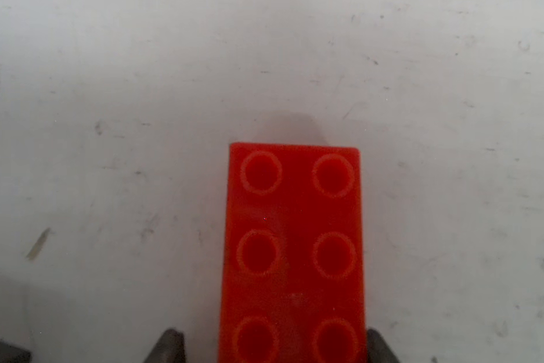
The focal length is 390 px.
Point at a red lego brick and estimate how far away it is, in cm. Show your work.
Location: (292, 358)
Edges: (221, 310), (363, 313)
Size in the image = √((363 - 221)² + (313 - 310)²) = 142 px
Real size ≈ 3.0 cm
Depth = focal length × real size / size in the image = 390 × 3.0 / 142 = 8.2 cm
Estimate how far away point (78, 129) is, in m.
0.112
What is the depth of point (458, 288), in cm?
10.6
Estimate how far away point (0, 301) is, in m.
0.099
